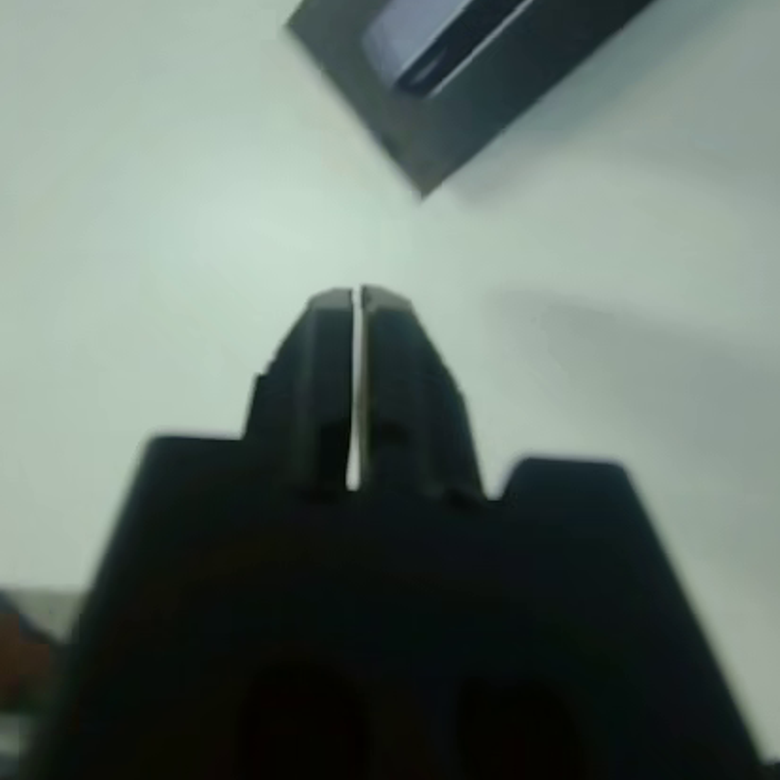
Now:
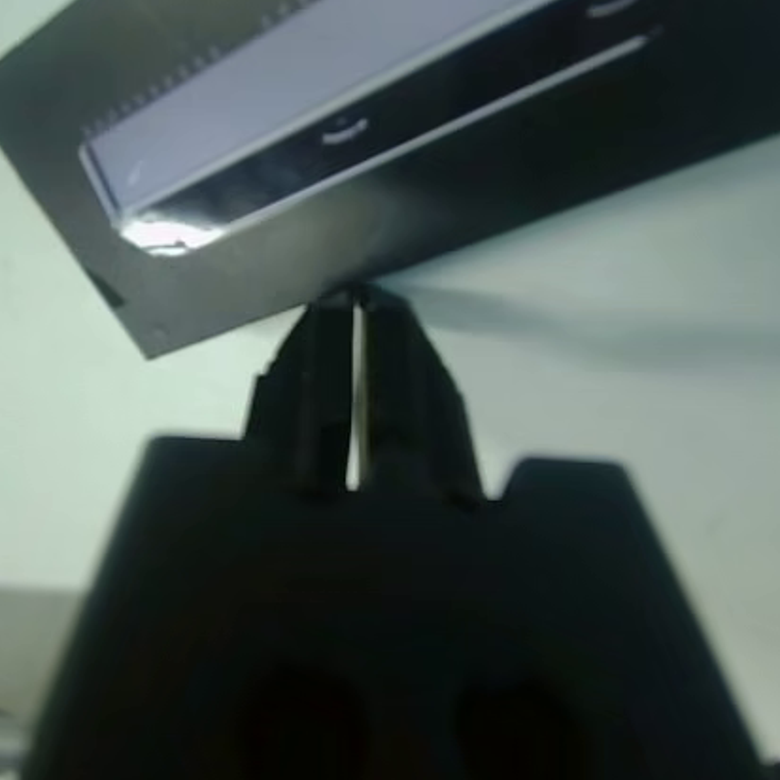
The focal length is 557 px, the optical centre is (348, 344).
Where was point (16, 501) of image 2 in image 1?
[139, 264]
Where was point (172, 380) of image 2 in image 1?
[294, 132]
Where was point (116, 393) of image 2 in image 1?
[244, 147]
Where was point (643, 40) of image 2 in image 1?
out of view
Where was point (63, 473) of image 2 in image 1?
[185, 232]
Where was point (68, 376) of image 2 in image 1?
[208, 131]
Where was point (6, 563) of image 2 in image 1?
[118, 332]
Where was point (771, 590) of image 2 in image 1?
out of view
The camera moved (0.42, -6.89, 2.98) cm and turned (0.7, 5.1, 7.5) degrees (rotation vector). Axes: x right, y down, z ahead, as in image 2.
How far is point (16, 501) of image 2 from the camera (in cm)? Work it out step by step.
Match in image 1: (139, 264)
Lens distortion: small
Without the rotation = (139, 264) rotated by (-0.7, -5.1, -7.5) degrees = (72, 300)
Shift in y = 300 - 501 = -201 px
Pixels from centre = 300 - 344 = -44 px
Depth = (focal length × move down - pixels from centre × move ahead) / shift = (557 × (-6.89) - (-44) × 2.98) / (-201) = (-3837.73 - (-131.12)) / (-201) = -3706.61 / (-201) = 18.4 cm
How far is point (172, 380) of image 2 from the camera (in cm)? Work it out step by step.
Match in image 1: (294, 132)
Lens distortion: small
Without the rotation = (294, 132) rotated by (-0.7, -5.1, -7.5) degrees = (217, 149)
Shift in y = 149 - 380 = -231 px
Pixels from centre = 149 - 344 = -195 px
Depth = (focal length × move down - pixels from centre × move ahead) / shift = (557 × (-6.89) - (-195) × 2.98) / (-231) = (-3837.73 - (-581.1)) / (-231) = -3256.63 / (-231) = 14.1 cm
